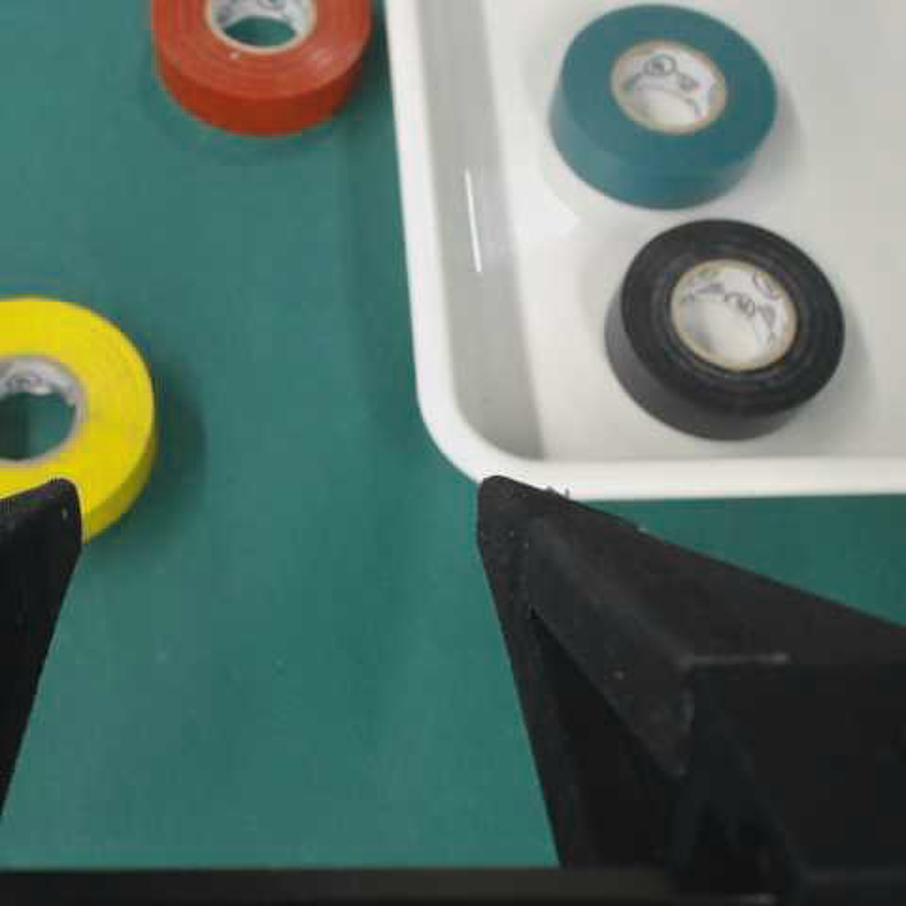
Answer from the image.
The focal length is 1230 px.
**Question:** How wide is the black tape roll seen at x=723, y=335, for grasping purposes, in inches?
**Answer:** The black tape roll seen at x=723, y=335: about 2.5 in.

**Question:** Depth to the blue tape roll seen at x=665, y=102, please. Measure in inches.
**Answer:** About 15.6 in from the camera.

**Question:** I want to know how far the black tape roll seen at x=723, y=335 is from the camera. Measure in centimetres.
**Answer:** I'd estimate 36.9 cm.

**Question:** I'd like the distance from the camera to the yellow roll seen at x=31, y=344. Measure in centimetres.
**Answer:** I'd estimate 34.6 cm.

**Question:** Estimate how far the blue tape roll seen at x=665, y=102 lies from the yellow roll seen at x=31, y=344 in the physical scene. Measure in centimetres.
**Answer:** Estimated: 21.8 cm.

